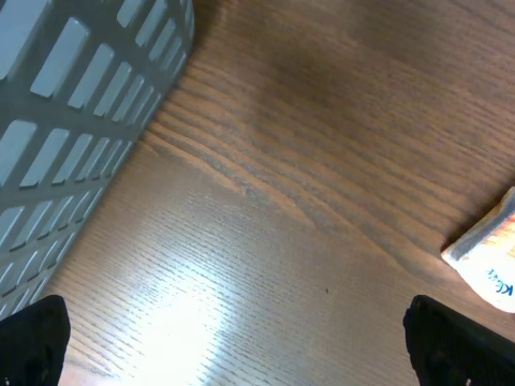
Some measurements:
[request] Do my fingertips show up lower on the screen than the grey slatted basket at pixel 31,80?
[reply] Yes.
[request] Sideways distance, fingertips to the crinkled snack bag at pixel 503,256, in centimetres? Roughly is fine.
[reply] Right: 18 cm.
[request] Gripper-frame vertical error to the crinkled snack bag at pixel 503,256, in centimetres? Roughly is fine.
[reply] Down: 7 cm.
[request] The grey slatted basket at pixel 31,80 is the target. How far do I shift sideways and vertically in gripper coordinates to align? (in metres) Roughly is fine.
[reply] Left: 0.07 m and up: 0.06 m.
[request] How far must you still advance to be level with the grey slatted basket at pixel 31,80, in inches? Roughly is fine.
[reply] 2 in.
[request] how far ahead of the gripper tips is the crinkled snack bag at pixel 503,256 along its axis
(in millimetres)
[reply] 119 mm.
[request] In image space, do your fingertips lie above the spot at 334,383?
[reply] Yes.
